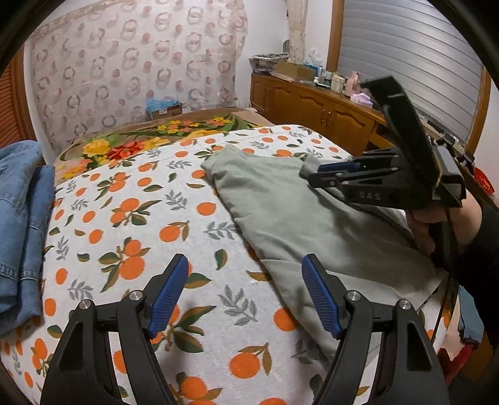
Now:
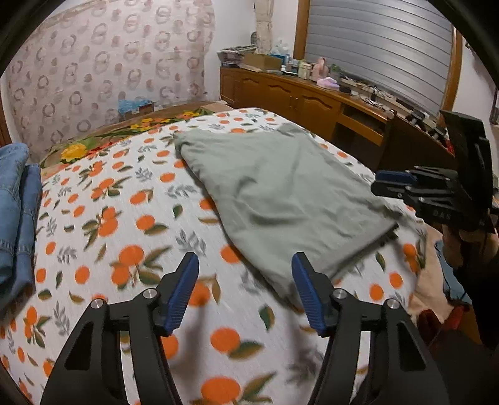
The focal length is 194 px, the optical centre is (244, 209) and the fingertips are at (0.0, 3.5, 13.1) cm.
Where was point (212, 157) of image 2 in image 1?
[258, 185]
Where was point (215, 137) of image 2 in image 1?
[261, 159]
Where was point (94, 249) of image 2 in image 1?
[114, 291]
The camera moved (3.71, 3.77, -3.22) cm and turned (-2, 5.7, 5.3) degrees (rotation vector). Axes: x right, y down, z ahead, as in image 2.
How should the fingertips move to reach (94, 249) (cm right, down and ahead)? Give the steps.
In image 1: (114, 291)
Lens distortion: too large to triangulate
Depth by eye ≈ 15.3 cm
Right of the camera ≈ -15.6 cm
Down from the camera ≈ 4.1 cm
Offset = (right, down, depth) - fingertips = (-15.6, 4.1, 15.3) - (0.0, 3.5, 13.1) = (-15.6, 0.6, 2.2) cm
Would closing now pinch that exact spot? no
